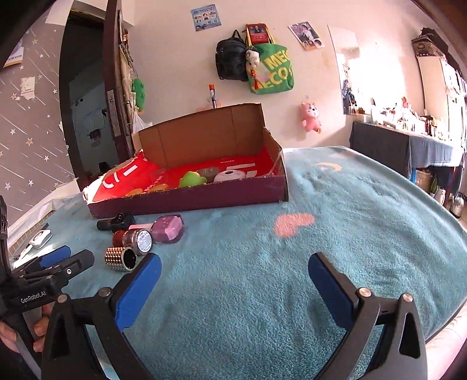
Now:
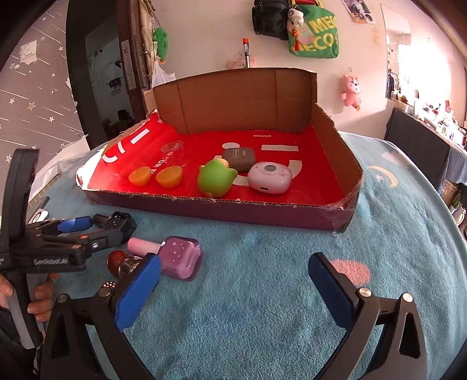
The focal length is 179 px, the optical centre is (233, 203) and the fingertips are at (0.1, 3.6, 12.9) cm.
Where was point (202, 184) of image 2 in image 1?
[182, 187]
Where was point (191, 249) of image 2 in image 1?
[175, 219]
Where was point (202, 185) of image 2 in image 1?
[182, 185]
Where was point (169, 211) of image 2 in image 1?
[158, 209]
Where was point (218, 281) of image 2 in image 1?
[196, 238]
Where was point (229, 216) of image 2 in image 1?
[201, 203]
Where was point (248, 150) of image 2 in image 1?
[214, 168]
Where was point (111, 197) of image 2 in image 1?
[114, 205]
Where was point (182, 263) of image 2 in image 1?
[169, 227]
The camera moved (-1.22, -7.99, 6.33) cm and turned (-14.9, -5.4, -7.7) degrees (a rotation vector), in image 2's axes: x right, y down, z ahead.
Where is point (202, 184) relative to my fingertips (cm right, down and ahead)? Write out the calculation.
In image 1: (182, 187)
Lens distortion: small
With the camera's turn undone = (182, 187) rotated by (14.9, 5.4, 7.7) degrees = (203, 133)
Shift in y = 133 − 184 = -51 px
Pixels from centre = 133 − 203 = -70 px
Depth = (focal length × move down − pixels from centre × move ahead) / shift = (179 × (-7.99) − (-70) × 6.33) / (-51) = (-1430.21 − (-443.1)) / (-51) = -987.11 / (-51) = 19.4 cm
Right of the camera = (x − centre x) × depth / focal length = (202 − 233) × 19.4 / 179 = -3.4 cm
Down from the camera = (y − centre y) × depth / focal length = (184 − 203) × 19.4 / 179 = -2.1 cm
Offset = (right, down, depth) − fingertips = (-3.4, -2.1, 19.4) − (0.1, 3.6, 12.9) = (-3.5, -5.7, 6.5) cm
Between the fingers? no
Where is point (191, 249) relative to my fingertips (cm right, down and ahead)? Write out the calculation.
In image 1: (175, 219)
Lens distortion: small
With the camera's turn undone = (175, 219) rotated by (14.9, 5.4, 7.7) degrees = (194, 166)
Shift in y = 166 − 249 = -83 px
Pixels from centre = 166 − 203 = -37 px
Depth = (focal length × move down − pixels from centre × move ahead) / shift = (179 × (-7.99) − (-37) × 6.33) / (-83) = (-1430.21 − (-234.21)) / (-83) = -1196 / (-83) = 14.4 cm
Right of the camera ≈ -3.6 cm
Down from the camera ≈ 3.9 cm
Offset = (right, down, depth) − fingertips = (-3.6, 3.9, 14.4) − (0.1, 3.6, 12.9) = (-3.7, 0.3, 1.5) cm
Between the fingers? maybe
